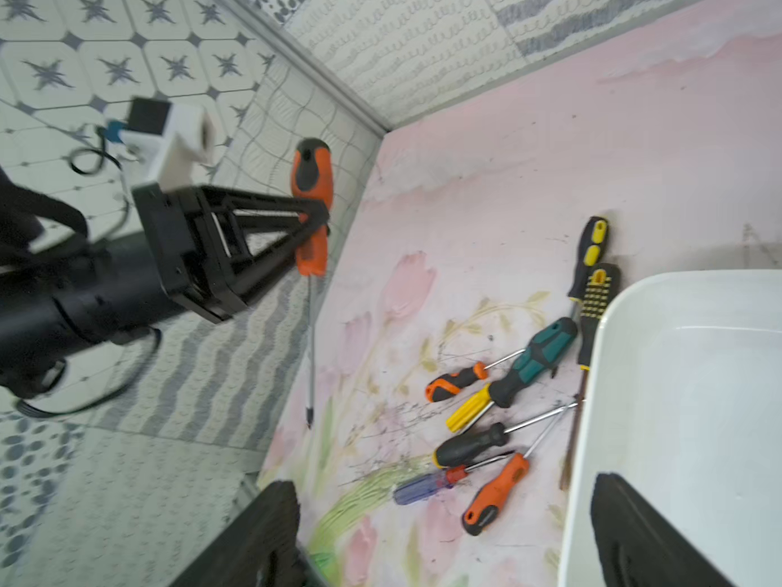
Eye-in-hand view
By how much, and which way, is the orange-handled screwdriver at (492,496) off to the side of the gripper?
4.7 cm right
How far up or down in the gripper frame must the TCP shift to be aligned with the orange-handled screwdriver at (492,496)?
23.1 cm down
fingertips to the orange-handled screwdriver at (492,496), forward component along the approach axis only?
16.6 cm
